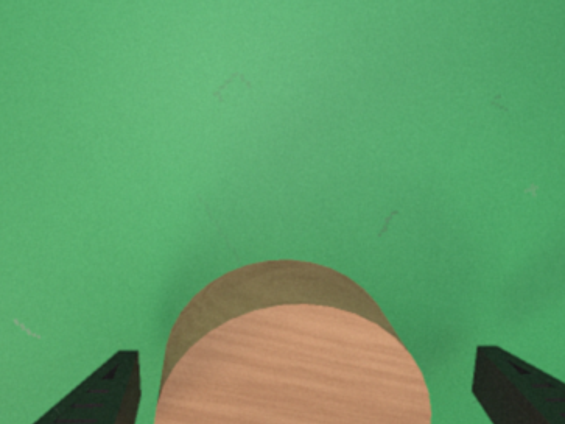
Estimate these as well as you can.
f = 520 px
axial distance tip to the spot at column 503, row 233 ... 0.4 in.
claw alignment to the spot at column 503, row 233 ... Right by 1.7 in, then up by 1.0 in.
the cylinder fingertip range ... 0.5 in.
